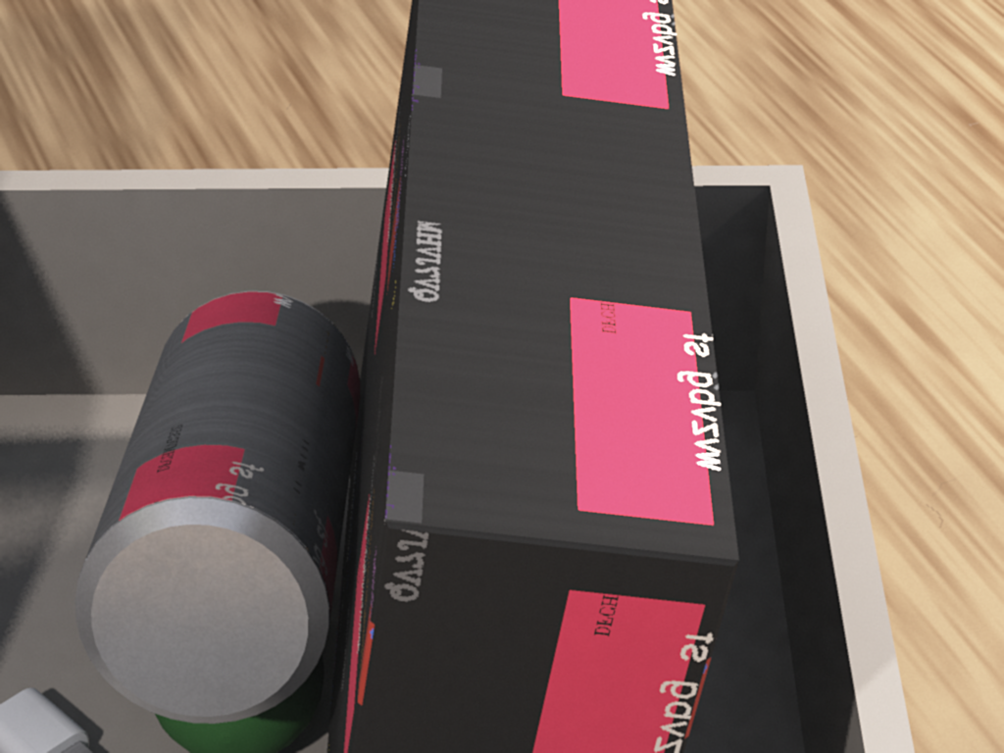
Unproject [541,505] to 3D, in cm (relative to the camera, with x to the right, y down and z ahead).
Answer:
(0.7, 2.2, 37.7)

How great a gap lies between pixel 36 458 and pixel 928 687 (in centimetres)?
25.7

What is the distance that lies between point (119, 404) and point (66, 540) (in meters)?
0.060

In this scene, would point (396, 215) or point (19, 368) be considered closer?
point (396, 215)

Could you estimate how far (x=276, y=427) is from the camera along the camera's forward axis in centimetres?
50.1

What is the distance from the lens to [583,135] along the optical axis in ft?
1.546

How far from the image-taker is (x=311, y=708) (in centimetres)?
53.6

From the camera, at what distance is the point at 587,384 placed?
405mm

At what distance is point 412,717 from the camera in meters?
0.395

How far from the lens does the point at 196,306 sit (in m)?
0.643

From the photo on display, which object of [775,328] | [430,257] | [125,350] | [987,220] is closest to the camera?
[430,257]

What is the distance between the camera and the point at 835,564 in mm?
497

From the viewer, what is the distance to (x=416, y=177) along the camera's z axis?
449mm

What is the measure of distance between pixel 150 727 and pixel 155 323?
0.446 feet

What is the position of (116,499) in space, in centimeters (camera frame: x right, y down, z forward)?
(-8.2, 2.6, 47.9)

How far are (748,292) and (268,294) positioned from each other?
145mm

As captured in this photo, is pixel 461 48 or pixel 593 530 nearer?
pixel 593 530
